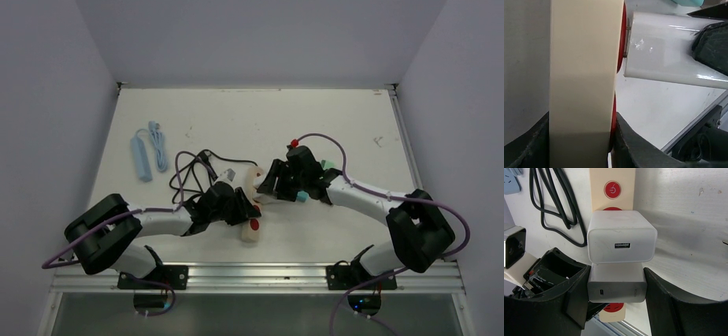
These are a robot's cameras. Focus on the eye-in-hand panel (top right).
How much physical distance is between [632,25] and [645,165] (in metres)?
0.057

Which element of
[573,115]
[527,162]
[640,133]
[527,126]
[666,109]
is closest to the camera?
[527,162]

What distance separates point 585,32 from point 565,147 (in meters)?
0.053

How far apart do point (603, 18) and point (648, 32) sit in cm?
2.2

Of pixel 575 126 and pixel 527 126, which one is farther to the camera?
pixel 527 126

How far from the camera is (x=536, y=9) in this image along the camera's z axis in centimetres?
12.7

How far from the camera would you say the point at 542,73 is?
14.4 centimetres

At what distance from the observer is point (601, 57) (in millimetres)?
96

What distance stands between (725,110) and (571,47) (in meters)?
0.567

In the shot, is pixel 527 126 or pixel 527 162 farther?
pixel 527 126

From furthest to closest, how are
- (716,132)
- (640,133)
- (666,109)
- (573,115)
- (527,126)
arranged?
(716,132) > (666,109) > (640,133) > (527,126) > (573,115)

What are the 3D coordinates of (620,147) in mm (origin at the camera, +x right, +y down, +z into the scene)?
(2, 25, 95)

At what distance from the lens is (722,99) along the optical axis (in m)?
0.541

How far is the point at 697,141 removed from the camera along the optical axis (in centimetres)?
42.1

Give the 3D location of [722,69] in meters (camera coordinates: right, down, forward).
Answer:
(0.040, -0.006, 0.092)

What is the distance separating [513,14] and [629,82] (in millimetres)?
131

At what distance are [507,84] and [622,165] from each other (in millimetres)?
80

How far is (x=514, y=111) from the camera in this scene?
13.6 cm

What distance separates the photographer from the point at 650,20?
10.1 cm

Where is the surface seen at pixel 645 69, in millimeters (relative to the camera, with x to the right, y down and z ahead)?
(13, -7, 106)

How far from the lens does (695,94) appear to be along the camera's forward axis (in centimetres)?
38.8

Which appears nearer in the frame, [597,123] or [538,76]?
[597,123]

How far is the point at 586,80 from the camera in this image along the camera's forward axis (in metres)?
0.098
